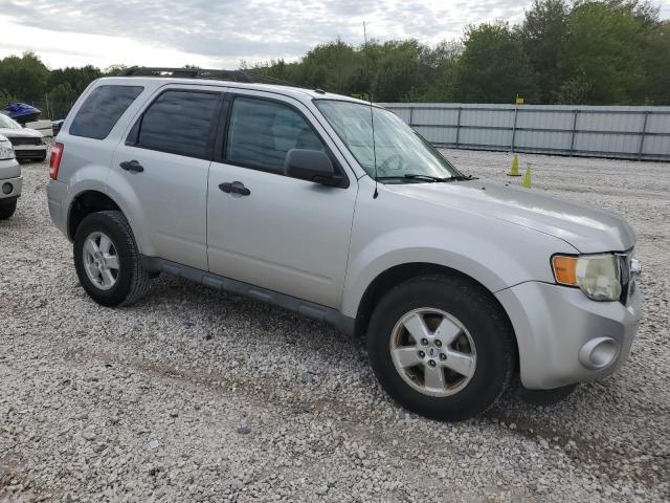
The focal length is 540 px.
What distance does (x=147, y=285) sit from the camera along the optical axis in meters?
4.55

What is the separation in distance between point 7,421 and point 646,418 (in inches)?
144

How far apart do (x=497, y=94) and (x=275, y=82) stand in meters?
44.9

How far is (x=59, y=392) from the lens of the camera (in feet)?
10.7

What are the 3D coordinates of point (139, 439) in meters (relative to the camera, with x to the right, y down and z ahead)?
(-1.02, 0.98, 2.84)

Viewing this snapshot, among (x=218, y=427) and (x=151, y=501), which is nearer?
(x=151, y=501)

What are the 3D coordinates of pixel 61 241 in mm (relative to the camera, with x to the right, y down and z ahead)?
(-3563, -129, 7059)

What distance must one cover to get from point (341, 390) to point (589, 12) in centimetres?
5364

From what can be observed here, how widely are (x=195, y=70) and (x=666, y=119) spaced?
23.7 m

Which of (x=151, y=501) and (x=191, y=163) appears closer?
(x=151, y=501)

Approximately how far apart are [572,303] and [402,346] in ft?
3.12

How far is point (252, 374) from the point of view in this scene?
3633mm

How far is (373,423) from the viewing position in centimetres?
308

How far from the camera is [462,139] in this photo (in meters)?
27.4

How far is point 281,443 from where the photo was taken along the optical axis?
2.87 meters

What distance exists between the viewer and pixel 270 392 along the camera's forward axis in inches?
134

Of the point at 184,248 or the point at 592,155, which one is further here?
the point at 592,155

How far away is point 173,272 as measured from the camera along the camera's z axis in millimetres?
4152

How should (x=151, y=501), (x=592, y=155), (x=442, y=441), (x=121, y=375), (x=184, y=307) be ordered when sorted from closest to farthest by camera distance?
(x=151, y=501) < (x=442, y=441) < (x=121, y=375) < (x=184, y=307) < (x=592, y=155)

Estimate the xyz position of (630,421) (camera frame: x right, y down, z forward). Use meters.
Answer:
(1.74, 1.00, 3.19)

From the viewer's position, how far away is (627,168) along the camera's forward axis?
797 inches

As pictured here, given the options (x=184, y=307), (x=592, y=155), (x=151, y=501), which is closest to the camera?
(x=151, y=501)

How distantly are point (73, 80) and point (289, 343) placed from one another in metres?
84.7
